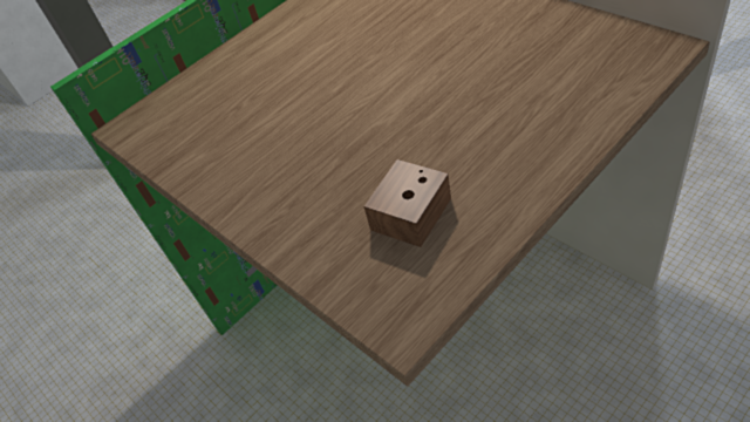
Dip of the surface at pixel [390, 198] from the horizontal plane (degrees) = 0°
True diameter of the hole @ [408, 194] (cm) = 2.0cm
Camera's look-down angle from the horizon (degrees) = 48°
